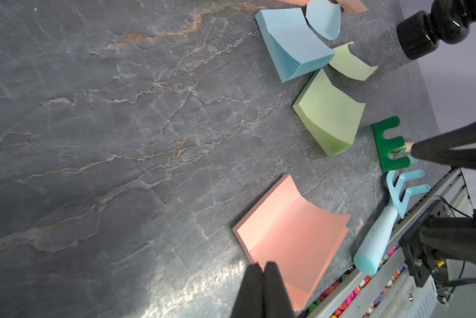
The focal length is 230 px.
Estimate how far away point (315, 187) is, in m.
0.254
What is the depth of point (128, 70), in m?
0.166
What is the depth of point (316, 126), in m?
0.256
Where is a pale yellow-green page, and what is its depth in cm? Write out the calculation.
Location: (345, 61)
Endpoints: (335, 47), (367, 78)
Size in pixels = sqrt((367 - 335)^2 + (78 - 47)^2) = 45 px
Real size: about 6.4 cm
Distance from the camera = focal length * real size / size in pixels = 230 * 6.4 / 45 = 32.7 cm
